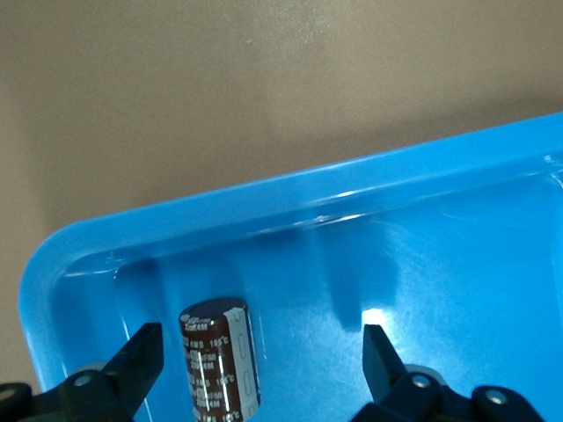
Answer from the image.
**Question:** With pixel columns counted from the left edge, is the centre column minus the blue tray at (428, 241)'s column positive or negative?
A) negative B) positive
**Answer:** A

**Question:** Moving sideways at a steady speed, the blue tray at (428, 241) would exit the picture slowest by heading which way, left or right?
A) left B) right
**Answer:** A

